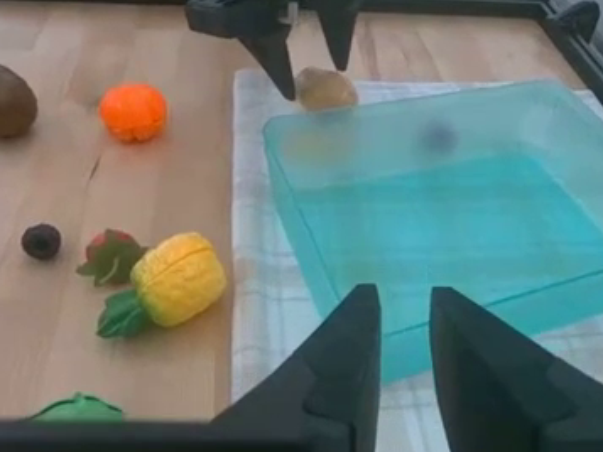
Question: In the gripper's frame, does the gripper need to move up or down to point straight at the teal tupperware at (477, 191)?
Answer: To aim directly at the teal tupperware at (477, 191), the end effector must shift, in its own frame, down.

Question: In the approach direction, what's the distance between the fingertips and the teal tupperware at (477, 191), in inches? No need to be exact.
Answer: The axial distance from the jaws to the teal tupperware at (477, 191) is 13 in.

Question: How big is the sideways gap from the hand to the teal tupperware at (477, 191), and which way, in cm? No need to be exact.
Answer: The left/right gap between the gripper fingers and the teal tupperware at (477, 191) measures 9 cm to the right.

